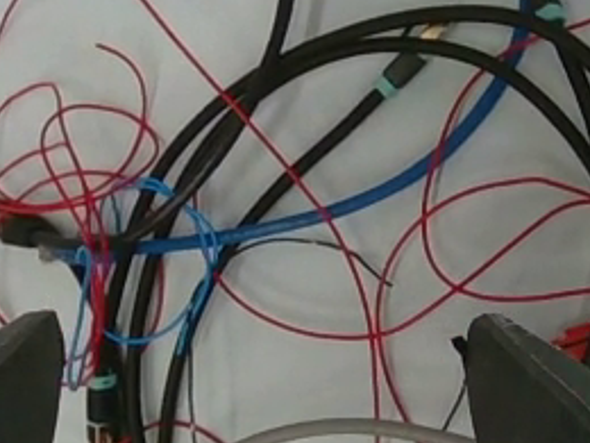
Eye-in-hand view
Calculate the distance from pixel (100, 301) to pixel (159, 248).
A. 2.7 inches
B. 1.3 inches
B
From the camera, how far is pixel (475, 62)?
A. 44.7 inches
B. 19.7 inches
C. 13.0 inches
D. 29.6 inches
C
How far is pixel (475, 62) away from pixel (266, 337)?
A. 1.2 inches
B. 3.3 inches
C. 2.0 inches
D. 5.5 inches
D
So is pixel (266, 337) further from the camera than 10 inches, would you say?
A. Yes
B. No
A
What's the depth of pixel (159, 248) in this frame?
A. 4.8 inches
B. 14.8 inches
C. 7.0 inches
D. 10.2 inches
B
